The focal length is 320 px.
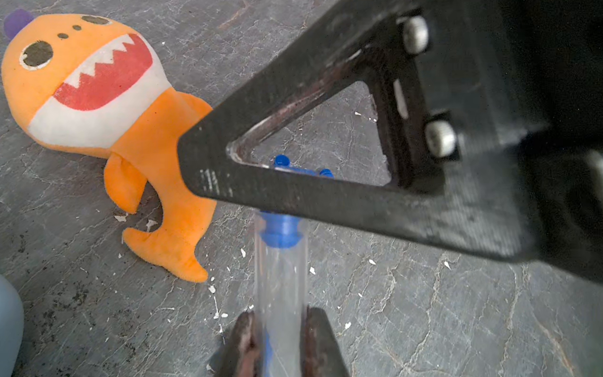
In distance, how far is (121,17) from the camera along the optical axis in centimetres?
37.3

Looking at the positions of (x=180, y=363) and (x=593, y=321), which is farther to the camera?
(x=593, y=321)

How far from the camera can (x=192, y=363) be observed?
231 millimetres

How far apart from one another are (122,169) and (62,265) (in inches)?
3.03

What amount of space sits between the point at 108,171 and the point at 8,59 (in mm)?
102

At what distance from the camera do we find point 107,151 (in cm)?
24.3

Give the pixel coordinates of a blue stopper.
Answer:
(282, 228)

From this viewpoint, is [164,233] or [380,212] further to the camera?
[164,233]

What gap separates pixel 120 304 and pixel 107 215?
0.069 m

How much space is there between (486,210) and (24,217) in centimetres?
30.7

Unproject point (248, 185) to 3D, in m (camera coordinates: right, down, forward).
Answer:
(-0.013, -0.001, 0.079)

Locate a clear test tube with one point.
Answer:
(279, 274)

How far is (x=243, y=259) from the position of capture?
27.5 cm

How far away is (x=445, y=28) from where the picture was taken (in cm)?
6.3

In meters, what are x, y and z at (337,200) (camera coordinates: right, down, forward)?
(0.008, 0.002, 0.073)

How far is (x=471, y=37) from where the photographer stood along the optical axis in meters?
0.062

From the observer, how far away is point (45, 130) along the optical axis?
0.215 metres

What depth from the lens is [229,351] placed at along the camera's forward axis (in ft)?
0.261

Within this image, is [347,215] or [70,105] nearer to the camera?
[347,215]
